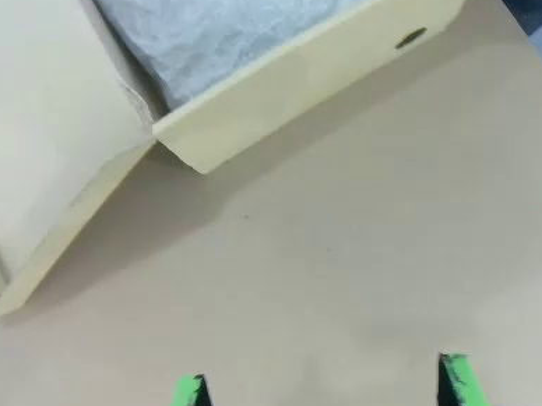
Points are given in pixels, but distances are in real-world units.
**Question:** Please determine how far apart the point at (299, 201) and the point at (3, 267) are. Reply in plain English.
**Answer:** I'd say 23.9 centimeters.

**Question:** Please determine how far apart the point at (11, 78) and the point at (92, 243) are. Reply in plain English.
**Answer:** I'd say 13.2 centimeters.

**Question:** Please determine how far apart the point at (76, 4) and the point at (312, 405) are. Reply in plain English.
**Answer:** I'd say 29.5 centimeters.

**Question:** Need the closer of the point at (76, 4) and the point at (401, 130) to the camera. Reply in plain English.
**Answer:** Should be the point at (76, 4).

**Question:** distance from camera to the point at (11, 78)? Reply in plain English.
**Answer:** Roughly 29.6 centimeters.

